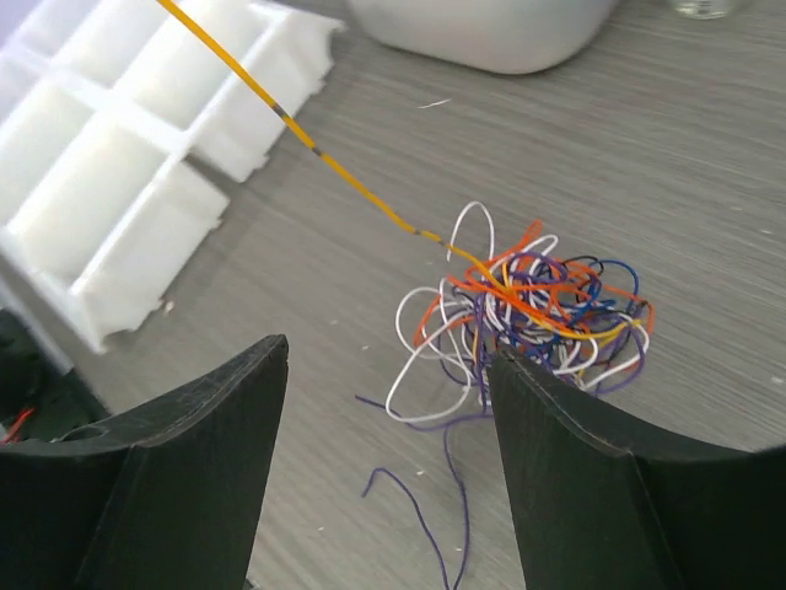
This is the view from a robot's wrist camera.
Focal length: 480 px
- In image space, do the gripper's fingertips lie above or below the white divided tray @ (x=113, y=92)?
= below
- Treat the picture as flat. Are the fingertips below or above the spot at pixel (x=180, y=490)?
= above
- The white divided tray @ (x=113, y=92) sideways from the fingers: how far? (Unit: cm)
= 25.1 left
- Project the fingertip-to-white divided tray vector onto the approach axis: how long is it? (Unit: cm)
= 32.9
